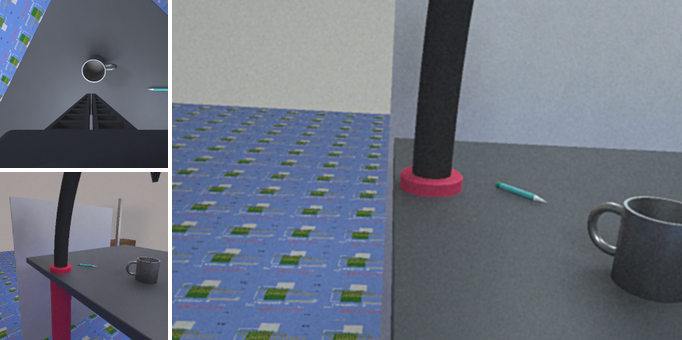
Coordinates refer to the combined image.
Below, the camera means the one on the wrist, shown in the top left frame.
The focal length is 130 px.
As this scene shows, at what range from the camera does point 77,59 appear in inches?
18.70

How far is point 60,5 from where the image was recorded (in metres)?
0.414

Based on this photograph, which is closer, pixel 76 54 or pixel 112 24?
pixel 112 24

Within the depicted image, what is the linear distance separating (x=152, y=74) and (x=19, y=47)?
4.234 ft

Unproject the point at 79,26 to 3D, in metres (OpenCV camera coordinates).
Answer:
(-0.014, -0.191, 0.428)

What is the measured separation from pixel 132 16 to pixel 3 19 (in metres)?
1.293

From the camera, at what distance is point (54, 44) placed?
466 millimetres

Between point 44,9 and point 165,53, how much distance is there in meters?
1.105

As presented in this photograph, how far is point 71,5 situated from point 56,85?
290 millimetres

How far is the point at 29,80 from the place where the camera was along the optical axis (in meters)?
0.545

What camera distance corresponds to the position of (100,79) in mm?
409

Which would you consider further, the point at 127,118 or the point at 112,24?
the point at 127,118

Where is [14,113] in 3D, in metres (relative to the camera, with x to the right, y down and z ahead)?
(-0.328, 0.137, 0.630)

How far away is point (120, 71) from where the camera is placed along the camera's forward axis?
466mm

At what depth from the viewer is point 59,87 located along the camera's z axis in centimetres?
53.5

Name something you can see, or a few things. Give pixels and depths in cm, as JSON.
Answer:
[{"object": "mug", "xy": [96, 68], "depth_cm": 47.2}, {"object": "pen", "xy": [161, 89], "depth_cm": 45.9}]

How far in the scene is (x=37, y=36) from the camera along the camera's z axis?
466 millimetres
